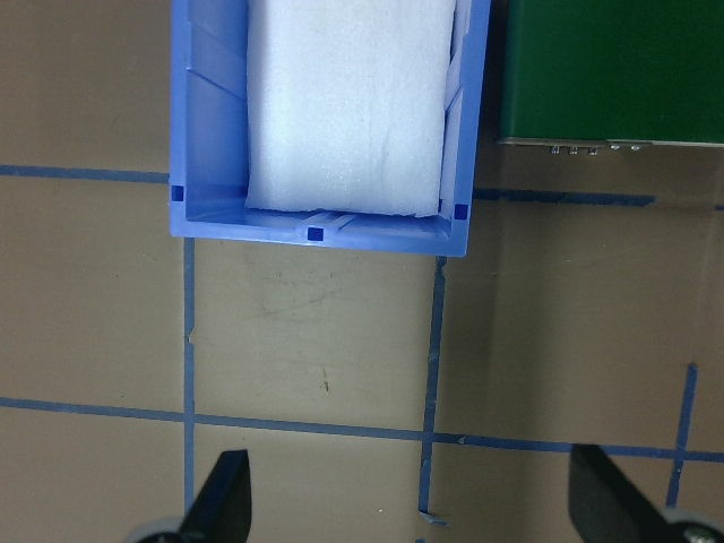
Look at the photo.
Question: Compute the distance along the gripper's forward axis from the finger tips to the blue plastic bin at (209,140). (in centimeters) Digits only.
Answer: 23.7

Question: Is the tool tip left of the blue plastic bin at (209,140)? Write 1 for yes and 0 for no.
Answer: 0

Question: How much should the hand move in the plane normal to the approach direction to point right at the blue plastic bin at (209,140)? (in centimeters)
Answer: 12.7 to the left, 12.8 up

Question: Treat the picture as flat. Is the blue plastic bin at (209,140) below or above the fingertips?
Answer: above

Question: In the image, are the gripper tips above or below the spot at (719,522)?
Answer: above

